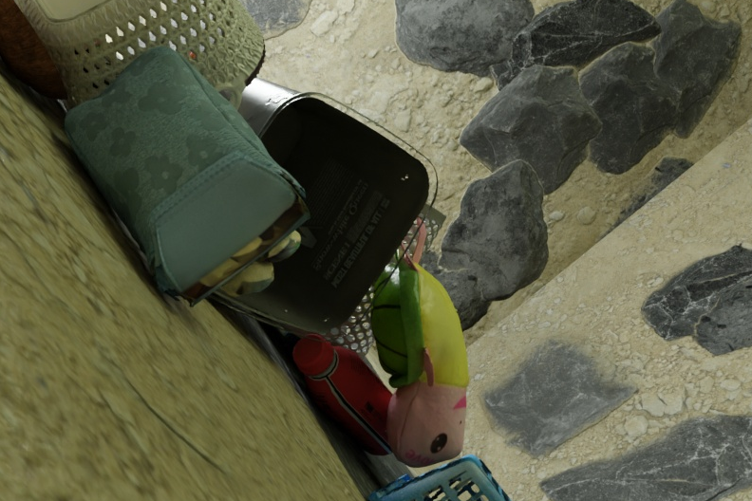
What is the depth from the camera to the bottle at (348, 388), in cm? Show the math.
Opposite edges: (292, 353), (391, 453)
Real size parallel to the image plane ≈ 13.9 cm
Size in pixels = √((391 - 292)² + (453 - 353)²) = 141 px
Focal length ≈ 870 px
Depth = focal length × real size / size in pixels = 870 × 13.9 / 141 = 85.8 cm
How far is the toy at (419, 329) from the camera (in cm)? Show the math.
Opposite edges: (421, 222), (454, 458)
Real size parallel to the image plane ≈ 23.1 cm
Size in pixels = √((454 - 421)² + (458 - 222)²) = 238 px
Depth = focal length × real size / size in pixels = 870 × 23.1 / 238 = 84.4 cm
